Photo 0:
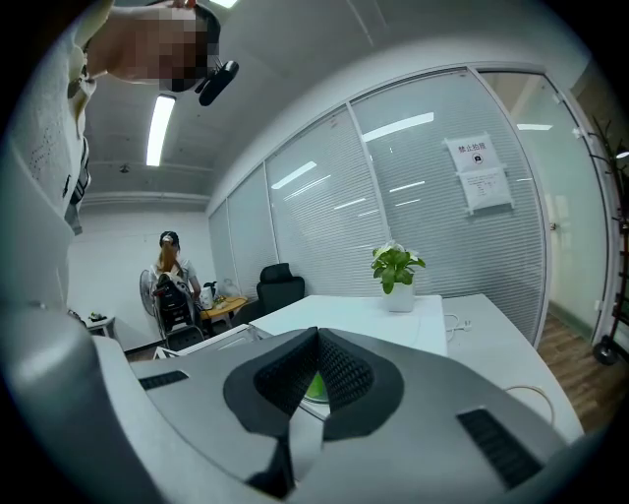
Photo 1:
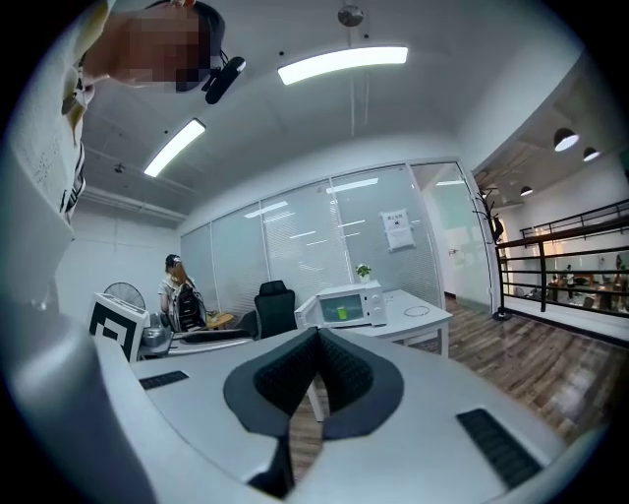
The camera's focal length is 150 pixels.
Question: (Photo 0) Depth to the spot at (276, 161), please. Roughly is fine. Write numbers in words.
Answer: One hundred fifty centimetres.

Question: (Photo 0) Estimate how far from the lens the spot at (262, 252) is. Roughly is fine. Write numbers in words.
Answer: One hundred seventy-seven centimetres.

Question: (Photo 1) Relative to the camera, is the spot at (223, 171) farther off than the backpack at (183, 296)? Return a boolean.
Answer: True

